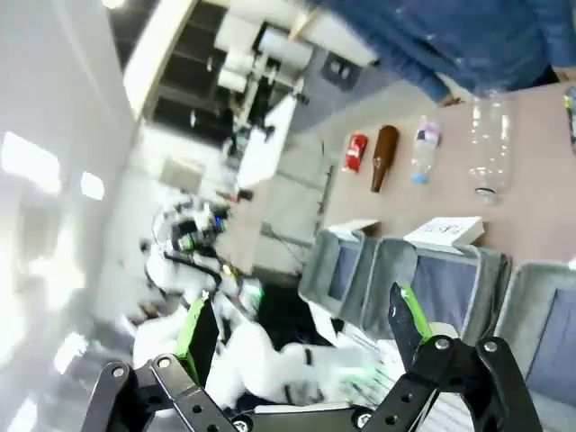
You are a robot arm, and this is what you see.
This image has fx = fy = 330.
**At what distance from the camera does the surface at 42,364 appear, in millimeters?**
2610 mm.

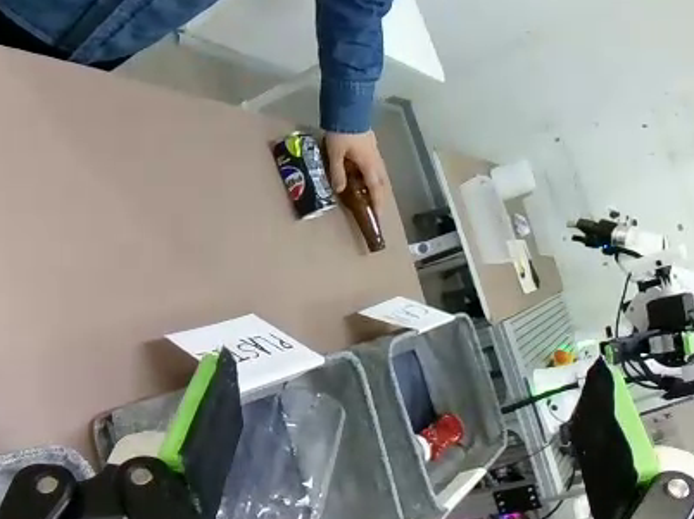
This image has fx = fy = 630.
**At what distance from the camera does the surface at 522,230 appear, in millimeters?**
2381 mm.

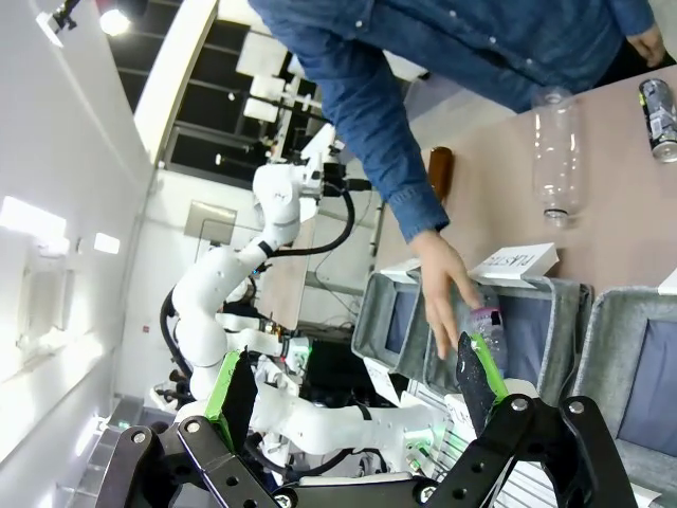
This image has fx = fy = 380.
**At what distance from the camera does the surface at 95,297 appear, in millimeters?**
3576 mm.

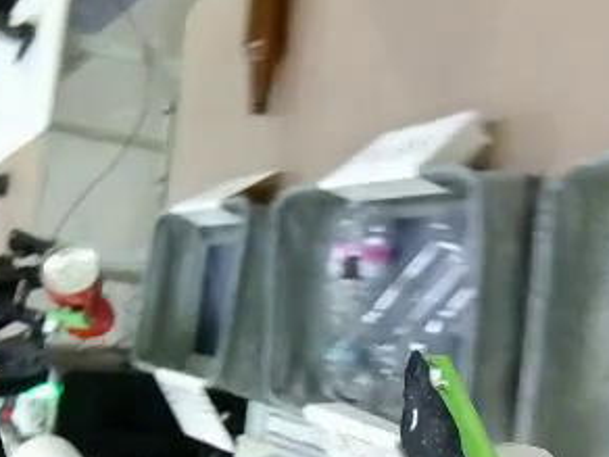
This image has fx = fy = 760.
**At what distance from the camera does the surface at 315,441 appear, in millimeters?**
1044 mm.

